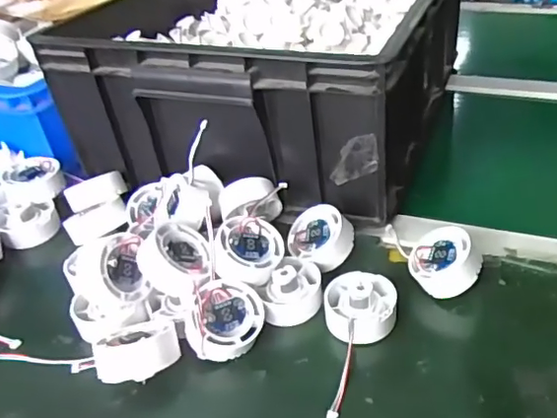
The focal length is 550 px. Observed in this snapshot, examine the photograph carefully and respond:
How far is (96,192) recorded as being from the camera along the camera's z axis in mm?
570

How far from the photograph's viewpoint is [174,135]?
55.7cm

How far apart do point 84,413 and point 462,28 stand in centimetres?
85.5

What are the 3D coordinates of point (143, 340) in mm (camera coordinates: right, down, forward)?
(-90, 89, 394)

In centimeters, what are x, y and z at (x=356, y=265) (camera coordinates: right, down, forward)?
(6.8, 4.9, 47.2)

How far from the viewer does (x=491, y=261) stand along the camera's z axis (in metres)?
0.45

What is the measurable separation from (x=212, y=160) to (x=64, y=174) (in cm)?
16.4

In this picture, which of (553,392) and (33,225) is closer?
(553,392)

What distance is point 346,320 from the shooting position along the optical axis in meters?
0.41

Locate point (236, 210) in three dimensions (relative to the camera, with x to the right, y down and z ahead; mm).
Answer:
(-37, 1, 512)

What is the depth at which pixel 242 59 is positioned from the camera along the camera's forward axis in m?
0.45

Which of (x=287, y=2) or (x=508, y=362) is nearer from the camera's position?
(x=508, y=362)

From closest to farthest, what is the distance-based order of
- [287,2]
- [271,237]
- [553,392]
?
[553,392] → [271,237] → [287,2]

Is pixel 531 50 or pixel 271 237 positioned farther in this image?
pixel 531 50

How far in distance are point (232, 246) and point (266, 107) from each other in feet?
0.42

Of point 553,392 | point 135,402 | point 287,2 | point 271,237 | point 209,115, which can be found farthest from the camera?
point 287,2

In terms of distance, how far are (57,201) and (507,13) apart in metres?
0.80

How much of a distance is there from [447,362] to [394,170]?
215 mm

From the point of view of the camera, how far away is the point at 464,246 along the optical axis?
416 millimetres

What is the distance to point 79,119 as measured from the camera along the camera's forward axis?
574 millimetres

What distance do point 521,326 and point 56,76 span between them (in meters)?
0.47

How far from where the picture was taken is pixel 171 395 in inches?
15.96

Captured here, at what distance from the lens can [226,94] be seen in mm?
463
